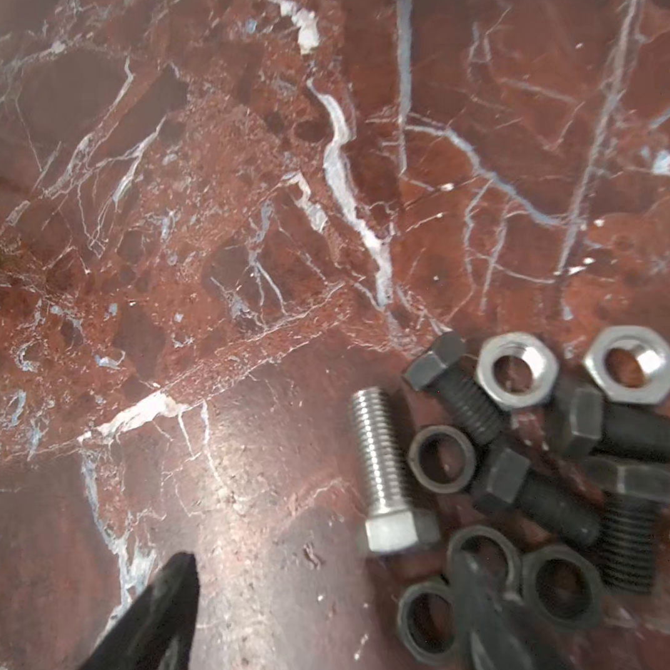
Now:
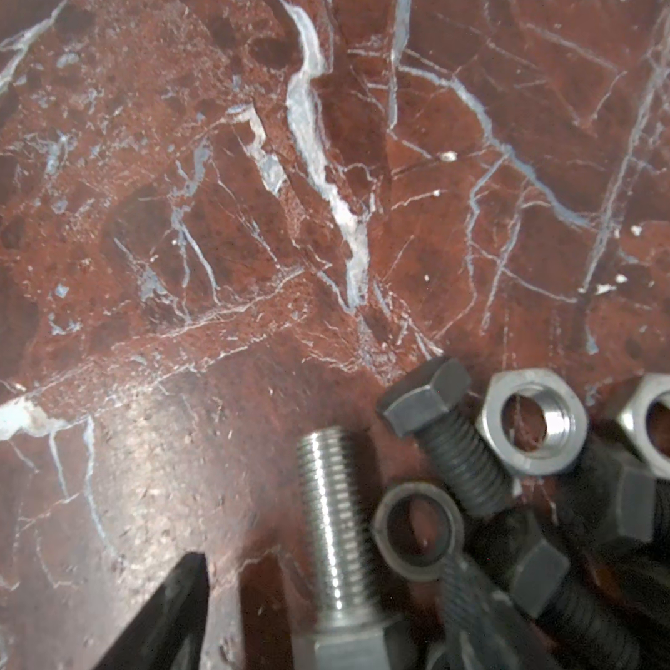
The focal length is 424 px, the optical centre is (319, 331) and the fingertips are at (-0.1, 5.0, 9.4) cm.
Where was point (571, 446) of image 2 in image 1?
[545, 384]
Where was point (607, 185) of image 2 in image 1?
[573, 191]
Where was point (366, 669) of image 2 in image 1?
[401, 534]
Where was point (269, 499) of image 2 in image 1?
[331, 446]
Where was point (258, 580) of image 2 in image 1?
[328, 502]
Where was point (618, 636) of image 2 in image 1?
[581, 511]
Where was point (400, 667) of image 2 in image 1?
[428, 537]
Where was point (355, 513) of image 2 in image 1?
[391, 443]
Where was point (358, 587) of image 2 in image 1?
[396, 489]
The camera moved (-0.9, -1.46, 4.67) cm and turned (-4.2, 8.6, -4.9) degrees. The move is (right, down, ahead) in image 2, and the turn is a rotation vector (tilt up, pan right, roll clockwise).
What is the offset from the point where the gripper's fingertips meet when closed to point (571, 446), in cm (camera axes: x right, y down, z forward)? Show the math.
In image 1: (545, 384)
Lens distortion: small
Without the rotation = (545, 384) rotated by (4.2, -8.6, 4.9) degrees = (464, 365)
Disparity in x = 464 - 571 = -107 px
Pixels from centre = 464 - 319 = 145 px
Depth = (focal length * move right - pixels from centre * move ahead) / disparity = (424 * (-0.9) - 145 * 4.67) / (-107) = (-381.6 - 677.15) / (-107) = -1058.75 / (-107) = 9.9 cm
Right of the camera ≈ 5.9 cm
Down from the camera ≈ 2.5 cm
From the fingertips = (right, down, depth) - fingertips = (5.9, 2.5, 9.9) - (-0.1, 5.0, 9.4) = (6.0, -2.5, 0.5) cm
If I closed now, would that point be between the fingertips? no
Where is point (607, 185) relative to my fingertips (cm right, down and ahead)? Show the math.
In image 1: (573, 191)
Lens distortion: small
Without the rotation = (573, 191) rotated by (4.2, -8.6, 4.9) degrees = (509, 186)
Disparity in x = 509 - 607 = -98 px
Pixels from centre = 509 - 319 = 190 px
Depth = (focal length * move right - pixels from centre * move ahead) / disparity = (424 * (-0.9) - 190 * 4.67) / (-98) = (-381.6 - 887.3) / (-98) = -1268.9 / (-98) = 12.9 cm
Right of the camera ≈ 8.8 cm
Down from the camera ≈ -4.2 cm
From the fingertips = (right, down, depth) - fingertips = (8.8, -4.2, 12.9) - (-0.1, 5.0, 9.4) = (8.9, -9.2, 3.5) cm
If I closed now, would that point be between the fingertips? no
